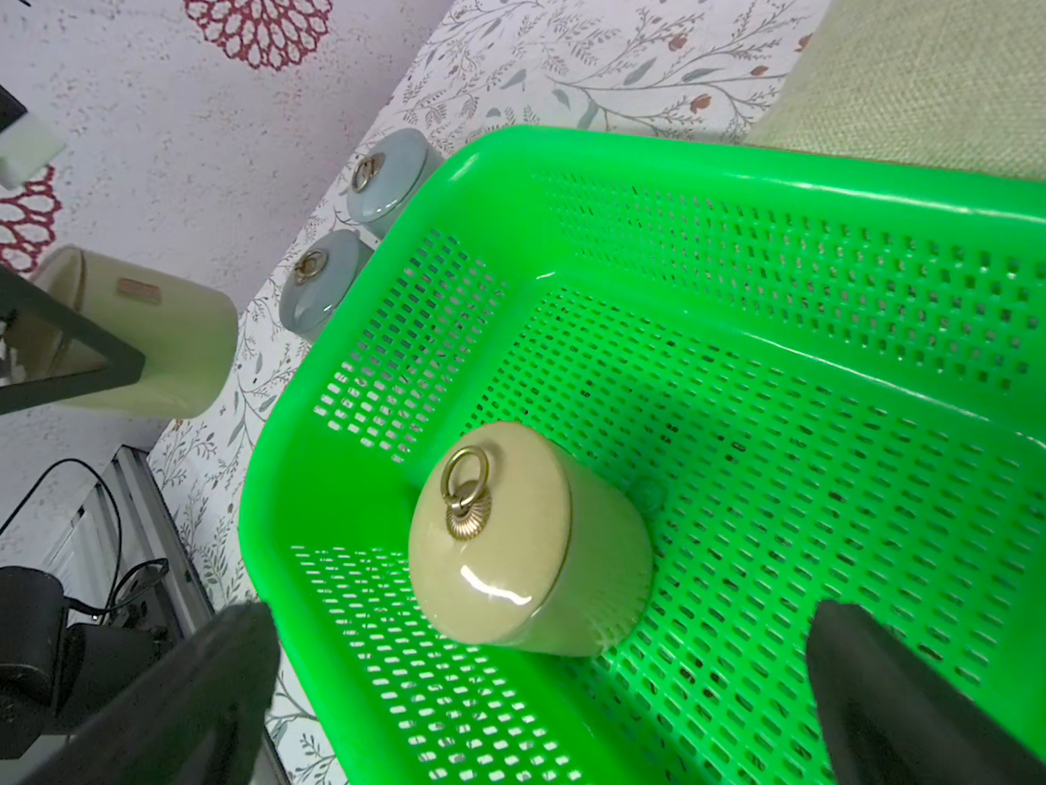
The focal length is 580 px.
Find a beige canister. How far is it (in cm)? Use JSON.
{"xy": [527, 534], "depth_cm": 21.5}
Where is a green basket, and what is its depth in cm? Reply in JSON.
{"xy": [998, 410], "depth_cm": 23.0}
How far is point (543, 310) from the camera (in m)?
0.402
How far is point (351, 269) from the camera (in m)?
0.403
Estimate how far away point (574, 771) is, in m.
0.236
